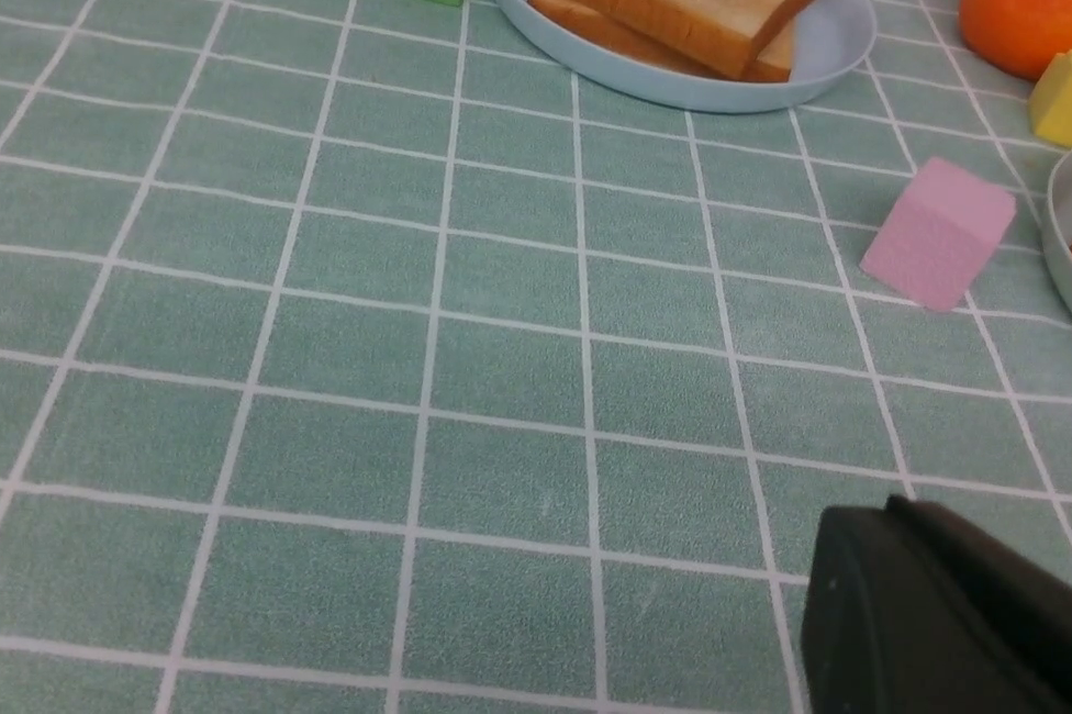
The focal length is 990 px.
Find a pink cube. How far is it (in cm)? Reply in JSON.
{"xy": [937, 230], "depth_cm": 33.9}
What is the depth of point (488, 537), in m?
0.251
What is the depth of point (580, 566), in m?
0.250
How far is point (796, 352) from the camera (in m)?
0.327
